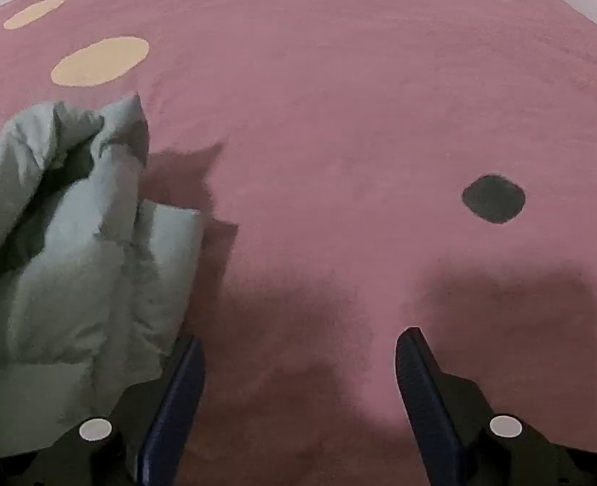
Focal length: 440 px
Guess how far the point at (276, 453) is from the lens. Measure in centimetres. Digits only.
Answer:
16.5
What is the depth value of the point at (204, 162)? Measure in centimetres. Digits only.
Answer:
28.1
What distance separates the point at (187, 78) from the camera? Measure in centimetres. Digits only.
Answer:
35.3
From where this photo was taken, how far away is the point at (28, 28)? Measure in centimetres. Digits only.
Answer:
48.1
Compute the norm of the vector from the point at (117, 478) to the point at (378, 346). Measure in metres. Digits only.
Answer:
0.148
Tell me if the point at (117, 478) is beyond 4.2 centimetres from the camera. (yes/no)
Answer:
Yes.
